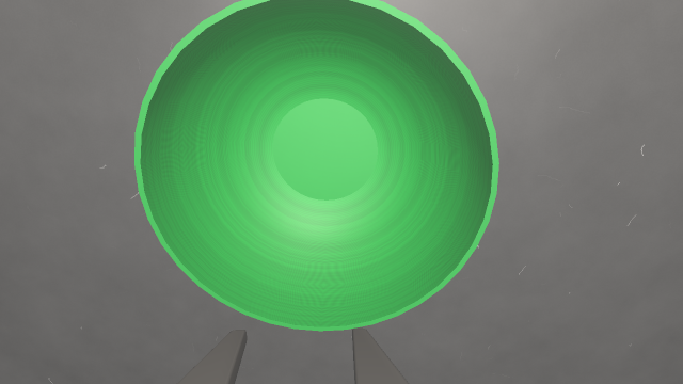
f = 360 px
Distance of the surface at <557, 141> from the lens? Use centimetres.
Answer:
24.1 cm
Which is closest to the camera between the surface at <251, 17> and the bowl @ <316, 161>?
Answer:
the surface at <251, 17>
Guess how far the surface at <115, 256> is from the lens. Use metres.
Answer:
0.286 m
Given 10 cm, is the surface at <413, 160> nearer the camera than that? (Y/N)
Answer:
N
